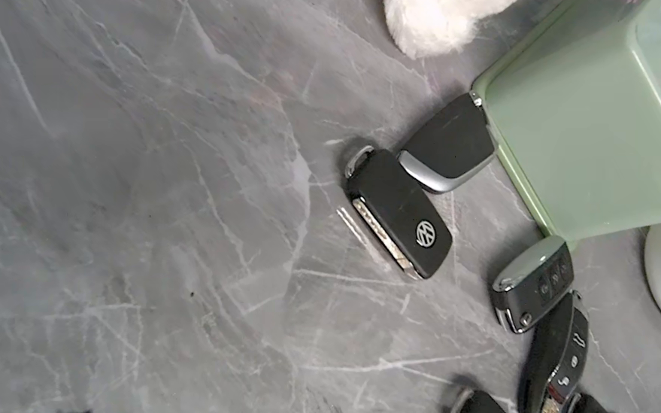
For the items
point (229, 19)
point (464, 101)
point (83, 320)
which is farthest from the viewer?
point (464, 101)

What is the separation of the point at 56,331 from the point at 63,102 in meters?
0.079

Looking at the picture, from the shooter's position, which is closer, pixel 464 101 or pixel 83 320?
pixel 83 320

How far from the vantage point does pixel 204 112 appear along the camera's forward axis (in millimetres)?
223

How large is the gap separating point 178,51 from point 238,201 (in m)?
0.068

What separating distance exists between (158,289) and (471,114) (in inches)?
7.53

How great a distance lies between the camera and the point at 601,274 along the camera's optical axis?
354mm

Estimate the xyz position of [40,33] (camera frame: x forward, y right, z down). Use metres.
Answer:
(0.195, -0.112, -0.064)

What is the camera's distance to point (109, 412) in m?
0.189

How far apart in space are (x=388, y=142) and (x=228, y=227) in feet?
0.332

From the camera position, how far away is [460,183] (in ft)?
0.919

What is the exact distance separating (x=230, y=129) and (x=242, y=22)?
5.2 cm

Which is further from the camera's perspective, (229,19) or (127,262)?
(229,19)

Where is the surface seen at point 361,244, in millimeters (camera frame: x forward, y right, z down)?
(254, 16, 17)

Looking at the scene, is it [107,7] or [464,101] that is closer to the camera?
[107,7]

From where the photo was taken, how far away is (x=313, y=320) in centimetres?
23.5

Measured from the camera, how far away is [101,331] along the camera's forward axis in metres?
0.191

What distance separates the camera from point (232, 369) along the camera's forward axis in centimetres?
21.3

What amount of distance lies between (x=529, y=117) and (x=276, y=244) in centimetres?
16.8

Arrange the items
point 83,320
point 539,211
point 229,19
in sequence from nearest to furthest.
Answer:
point 83,320 < point 229,19 < point 539,211

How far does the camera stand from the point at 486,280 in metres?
0.295

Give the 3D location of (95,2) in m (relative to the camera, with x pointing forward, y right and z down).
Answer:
(0.207, -0.097, -0.080)

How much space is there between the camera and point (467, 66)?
0.318 m
